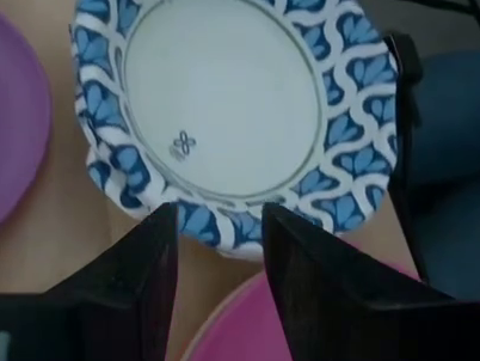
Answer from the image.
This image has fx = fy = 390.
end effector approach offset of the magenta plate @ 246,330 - 7.5 centimeters.
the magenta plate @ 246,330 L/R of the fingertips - Right.
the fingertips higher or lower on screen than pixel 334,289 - Higher.
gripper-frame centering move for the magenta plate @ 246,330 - Right: 2.1 centimeters; down: 11.1 centimeters.
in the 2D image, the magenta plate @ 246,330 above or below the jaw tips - Below.
